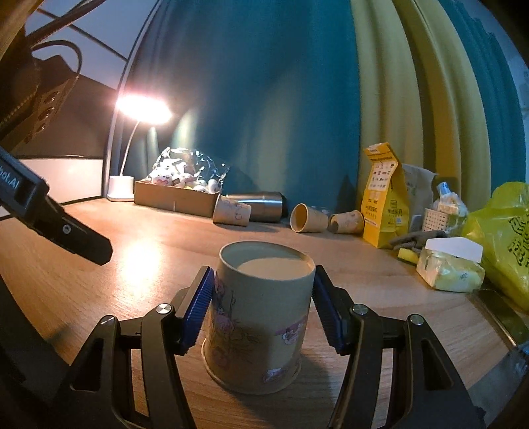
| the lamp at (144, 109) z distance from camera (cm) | 50 |
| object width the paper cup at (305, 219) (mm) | 62 |
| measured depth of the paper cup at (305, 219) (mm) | 520 |
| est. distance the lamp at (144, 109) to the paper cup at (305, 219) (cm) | 60 |
